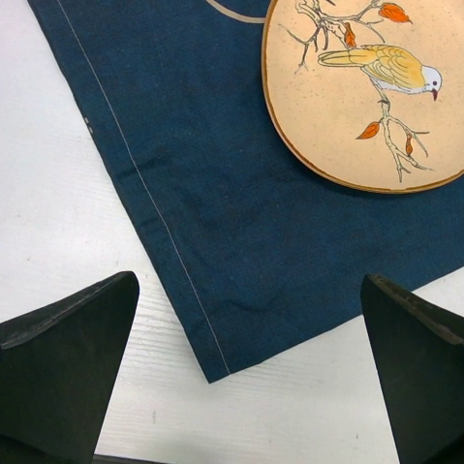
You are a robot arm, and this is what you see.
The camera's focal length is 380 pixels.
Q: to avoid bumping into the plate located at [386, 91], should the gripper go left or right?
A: Left.
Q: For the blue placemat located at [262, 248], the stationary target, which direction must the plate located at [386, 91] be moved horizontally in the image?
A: Left.
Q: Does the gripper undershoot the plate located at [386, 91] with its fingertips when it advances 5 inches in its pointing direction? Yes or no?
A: Yes.
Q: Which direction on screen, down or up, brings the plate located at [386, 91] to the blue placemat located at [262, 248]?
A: Down.
